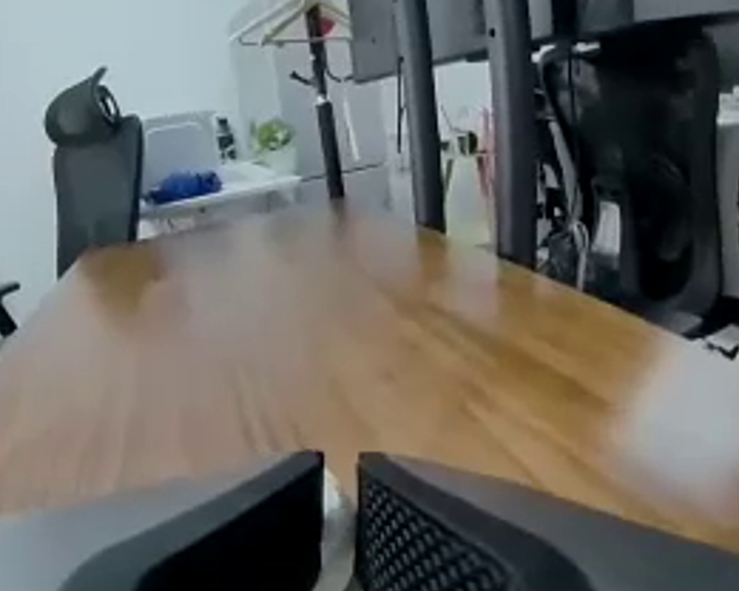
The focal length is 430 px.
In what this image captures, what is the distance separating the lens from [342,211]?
2.744ft

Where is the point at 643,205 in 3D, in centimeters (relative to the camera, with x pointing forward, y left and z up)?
(87.4, -62.9, 19.5)

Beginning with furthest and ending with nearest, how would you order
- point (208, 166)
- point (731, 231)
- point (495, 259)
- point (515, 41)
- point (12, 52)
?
1. point (12, 52)
2. point (208, 166)
3. point (731, 231)
4. point (495, 259)
5. point (515, 41)

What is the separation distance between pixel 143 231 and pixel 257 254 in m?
0.732

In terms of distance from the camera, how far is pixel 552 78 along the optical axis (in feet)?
3.301

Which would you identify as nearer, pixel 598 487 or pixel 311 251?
pixel 598 487

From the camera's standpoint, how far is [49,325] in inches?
17.67

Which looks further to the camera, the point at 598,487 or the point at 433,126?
the point at 433,126

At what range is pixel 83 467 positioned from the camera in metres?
0.236

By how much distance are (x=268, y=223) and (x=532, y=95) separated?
0.553 m

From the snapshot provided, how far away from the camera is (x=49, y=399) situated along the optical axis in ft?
1.002

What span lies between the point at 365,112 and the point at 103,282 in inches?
58.14

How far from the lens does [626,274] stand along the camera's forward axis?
916 mm

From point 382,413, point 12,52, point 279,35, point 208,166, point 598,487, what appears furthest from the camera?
point 12,52

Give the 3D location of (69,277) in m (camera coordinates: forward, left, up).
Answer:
(0.626, 0.503, 0.024)

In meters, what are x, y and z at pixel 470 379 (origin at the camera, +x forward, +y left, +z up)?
(0.296, -0.071, -0.059)

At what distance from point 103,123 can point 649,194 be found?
51.23 inches

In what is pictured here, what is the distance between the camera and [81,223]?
1.019 meters

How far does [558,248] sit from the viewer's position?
0.570 meters

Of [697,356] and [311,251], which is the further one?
[311,251]

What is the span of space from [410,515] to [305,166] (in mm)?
1727

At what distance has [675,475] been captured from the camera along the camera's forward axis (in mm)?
191

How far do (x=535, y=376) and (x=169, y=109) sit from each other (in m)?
2.250
